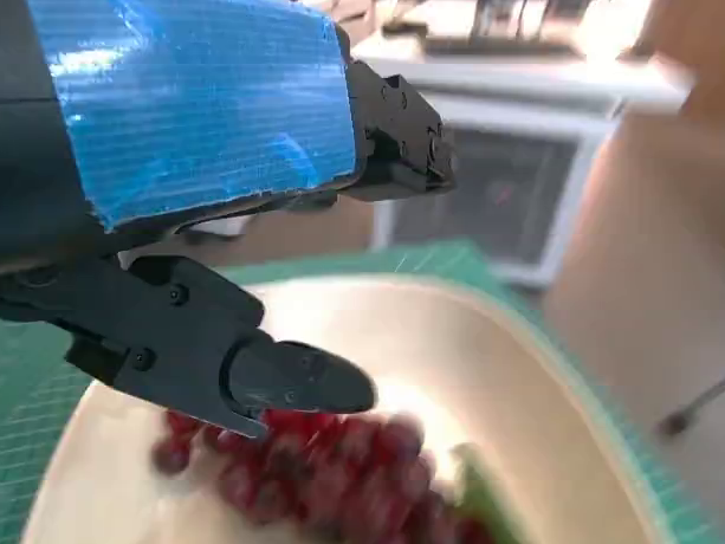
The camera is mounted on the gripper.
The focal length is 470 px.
Prompt: From the camera, how far is the point at (360, 306)?
Response: Estimated at 288 mm.

Prompt: How distant is the red grapes at (337, 467) from the plate at (513, 380)?
Response: Around 117 mm, point to point.

Prompt: distance from camera to the plate at (513, 380)?
Response: The camera is 266 mm from the plate at (513, 380).

Prompt: does the point at (241, 451) exceed 90 mm in distance from the camera
Return a boolean.
Response: True

Prompt: With the point at (444, 465) as zero, what's the depth of the point at (450, 296)?
Response: I'd say 44 mm.

Prompt: Please report the distance between the lens and the red grapes at (337, 467).
Response: I'd say 208 mm.

Prompt: Q: distance between the point at (62, 383) and the point at (360, 306)?
Response: The distance is about 195 mm.

